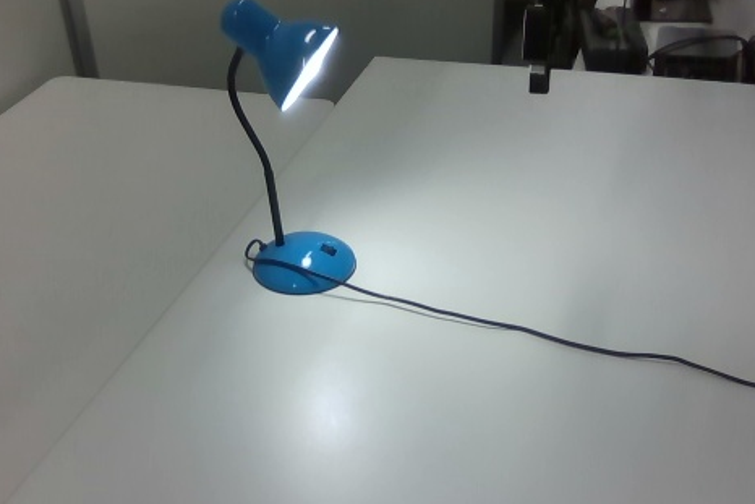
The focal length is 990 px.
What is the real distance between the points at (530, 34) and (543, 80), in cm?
6.0
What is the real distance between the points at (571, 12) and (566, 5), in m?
0.043
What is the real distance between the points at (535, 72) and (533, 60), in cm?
2.7
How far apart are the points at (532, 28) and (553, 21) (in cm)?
3.8
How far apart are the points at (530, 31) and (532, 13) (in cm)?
1.8
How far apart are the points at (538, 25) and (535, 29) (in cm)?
0.9
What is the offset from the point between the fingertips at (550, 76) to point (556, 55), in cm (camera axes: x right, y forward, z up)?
1.4, 2.7, 3.2
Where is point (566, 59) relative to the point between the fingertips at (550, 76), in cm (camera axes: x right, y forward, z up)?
2.5, 2.4, 2.7
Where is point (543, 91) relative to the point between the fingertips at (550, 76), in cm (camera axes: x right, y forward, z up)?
-1.8, -4.5, -2.8
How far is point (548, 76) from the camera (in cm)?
109.0
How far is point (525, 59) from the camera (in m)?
1.064
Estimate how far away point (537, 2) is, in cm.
105.8
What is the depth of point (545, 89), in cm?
110.1
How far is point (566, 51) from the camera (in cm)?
116.0
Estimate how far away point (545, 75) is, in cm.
109.1
